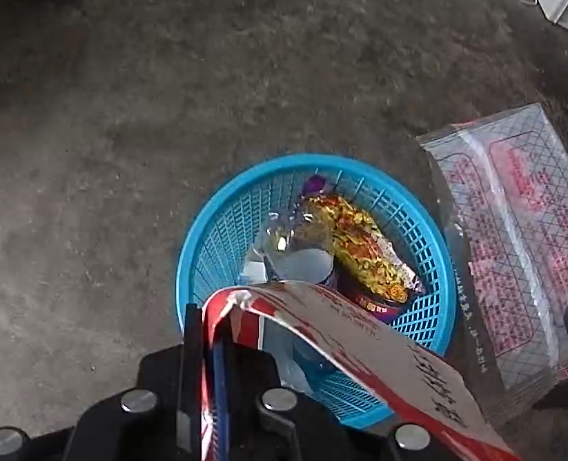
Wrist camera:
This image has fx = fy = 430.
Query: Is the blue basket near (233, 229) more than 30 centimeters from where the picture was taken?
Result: Yep
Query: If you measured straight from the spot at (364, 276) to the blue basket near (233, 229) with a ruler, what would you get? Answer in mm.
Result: 154 millimeters
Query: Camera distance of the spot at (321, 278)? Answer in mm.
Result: 419 millimeters
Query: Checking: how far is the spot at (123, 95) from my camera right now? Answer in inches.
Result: 25.6 inches
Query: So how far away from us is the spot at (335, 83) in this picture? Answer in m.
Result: 0.711 meters
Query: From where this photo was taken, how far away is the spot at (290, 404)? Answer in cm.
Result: 8.0 centimeters
